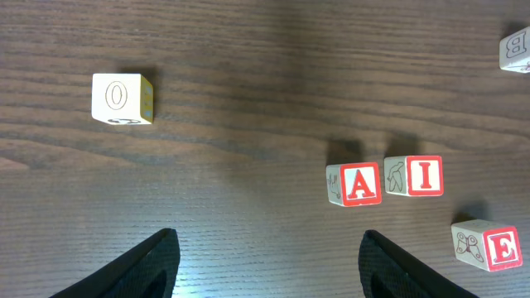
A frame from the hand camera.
Input: If the arm adds an item to the left end of the row formed by the B-faced block at x=514, y=45 and the cube at x=354, y=183, which one does it go next to, the cube at x=354, y=183 or the B-faced block at x=514, y=45?
Output: the cube
Input: If the image is turned a quarter turn clockwise, does the cube at x=354, y=183 end up higher or lower than the B-faced block at x=514, y=45?
Output: higher
